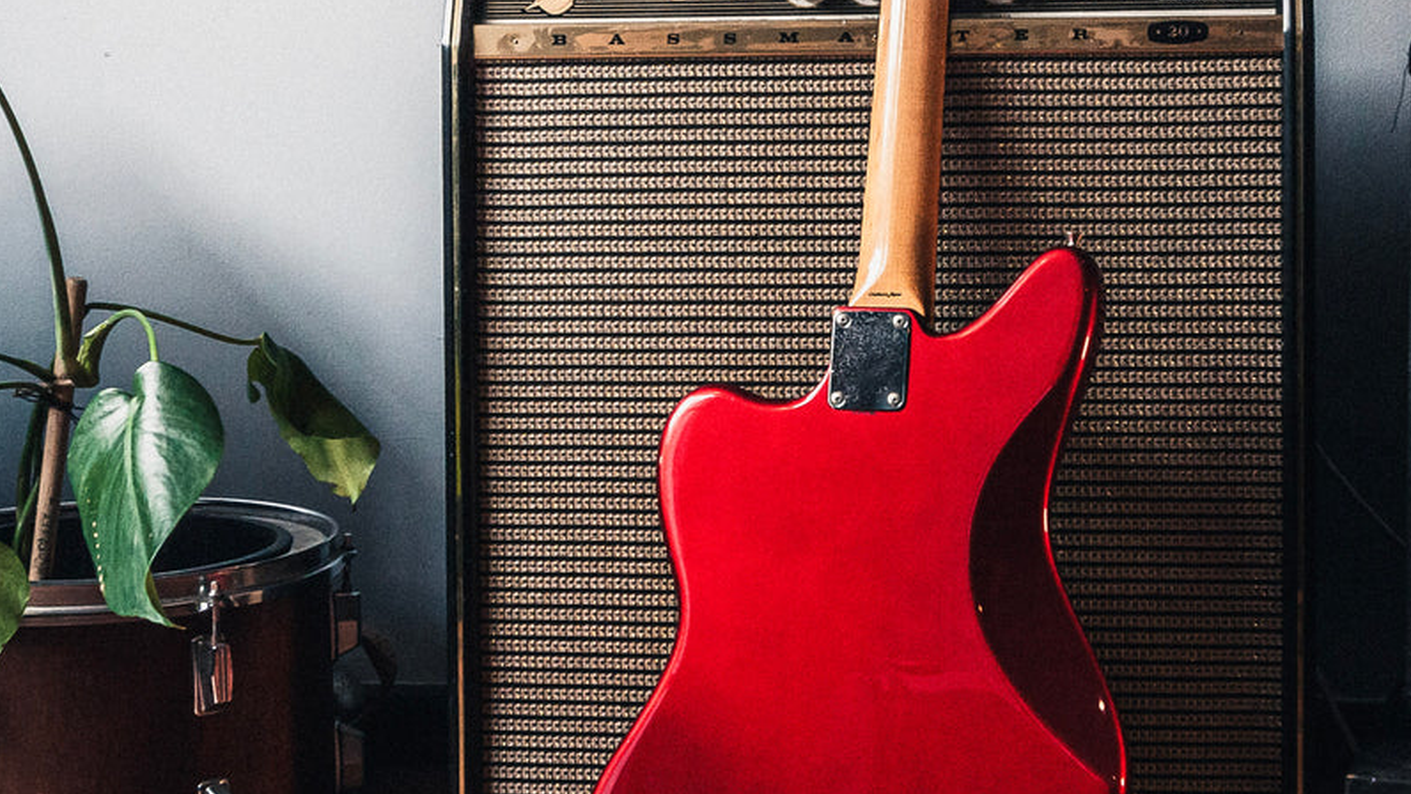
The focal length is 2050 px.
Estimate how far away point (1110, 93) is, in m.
1.568
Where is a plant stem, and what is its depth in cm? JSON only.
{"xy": [55, 445], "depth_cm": 154.2}
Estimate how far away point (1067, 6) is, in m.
1.575
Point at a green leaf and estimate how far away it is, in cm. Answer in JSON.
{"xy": [142, 475], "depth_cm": 141.1}
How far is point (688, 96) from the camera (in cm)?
160.4
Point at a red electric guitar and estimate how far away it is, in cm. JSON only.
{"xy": [873, 534], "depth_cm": 142.0}
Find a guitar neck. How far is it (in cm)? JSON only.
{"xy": [912, 36], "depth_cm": 152.1}
